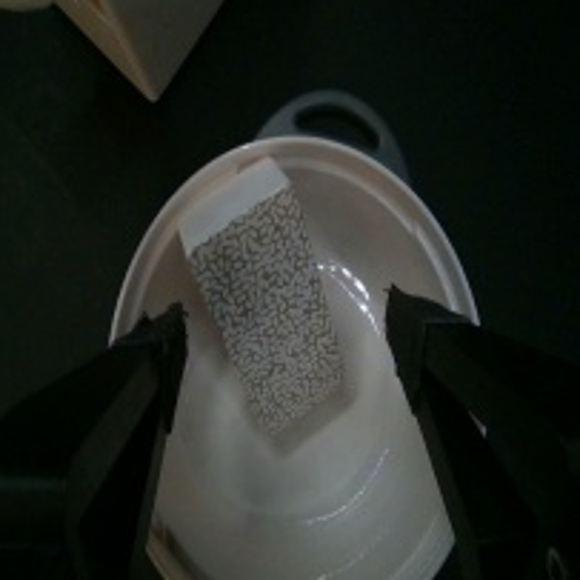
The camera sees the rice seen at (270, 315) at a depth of 148 mm.
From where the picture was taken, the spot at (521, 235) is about 192 mm away.
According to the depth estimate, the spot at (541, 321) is 188 mm from the camera.
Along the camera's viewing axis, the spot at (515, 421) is 86 mm out.
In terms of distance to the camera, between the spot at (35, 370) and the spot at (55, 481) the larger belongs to the spot at (35, 370).
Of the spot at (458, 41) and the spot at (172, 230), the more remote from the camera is the spot at (458, 41).
